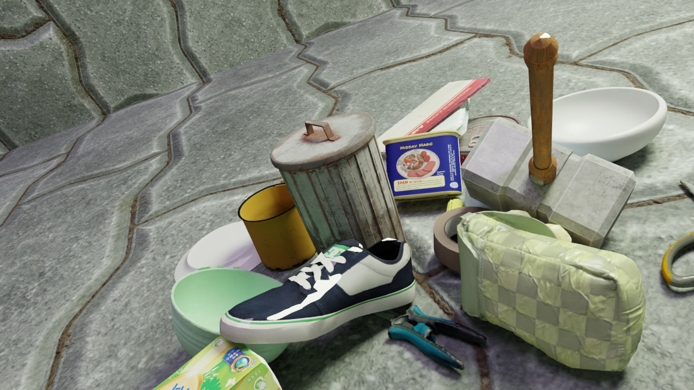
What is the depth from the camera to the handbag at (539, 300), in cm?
47.8
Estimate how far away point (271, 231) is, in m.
0.705
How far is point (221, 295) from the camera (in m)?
0.529
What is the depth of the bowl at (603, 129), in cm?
71.3
